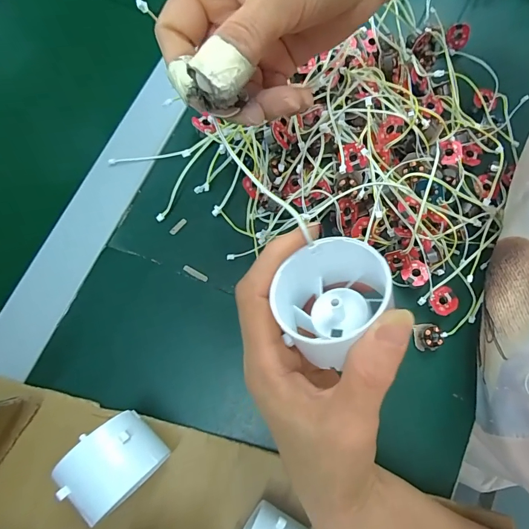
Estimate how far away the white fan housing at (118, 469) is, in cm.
21.4
